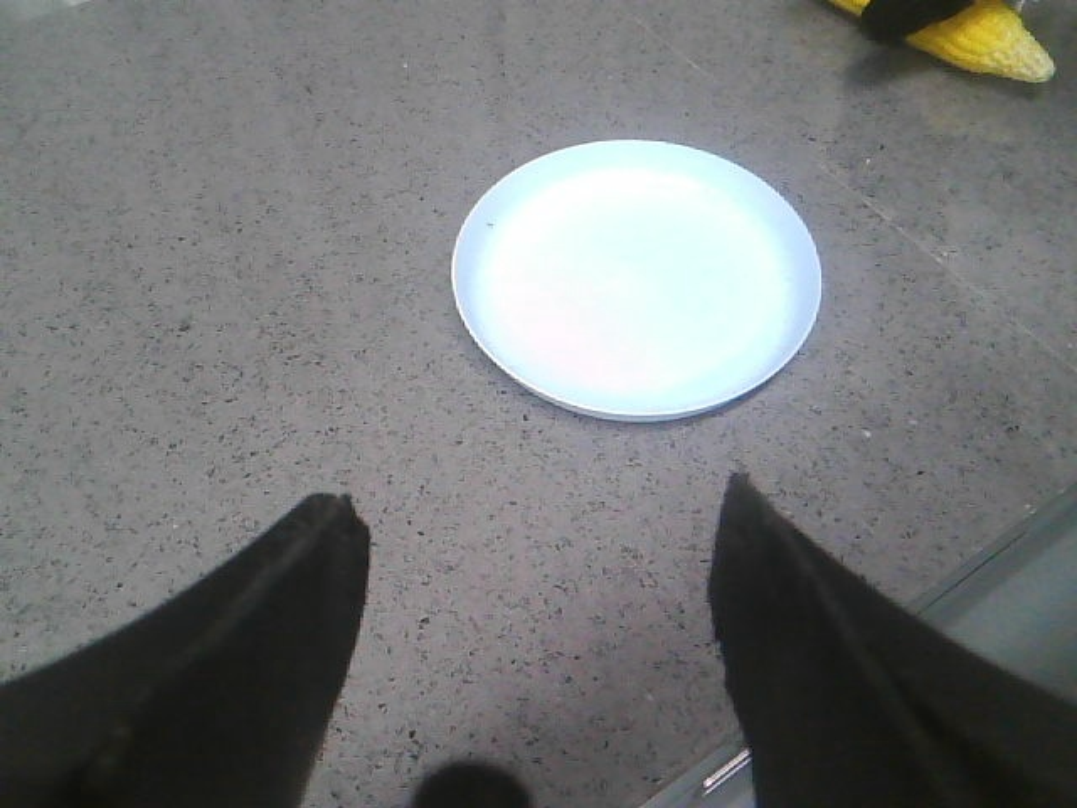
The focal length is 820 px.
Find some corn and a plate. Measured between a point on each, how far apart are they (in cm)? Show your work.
Corn: pixel (985, 37), depth ≈ 49.6 cm
Plate: pixel (636, 278), depth ≈ 42.7 cm
Gap across the image ≈ 26.3 cm
Depth gap = 49.6 − 42.7 = 6.9 cm
Distance = √(gap across the image² + depth gap²) = √(26.3² + 6.9²) = 27.2 cm
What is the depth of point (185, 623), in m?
0.08
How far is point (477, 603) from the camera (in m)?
0.33
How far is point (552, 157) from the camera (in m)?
0.46
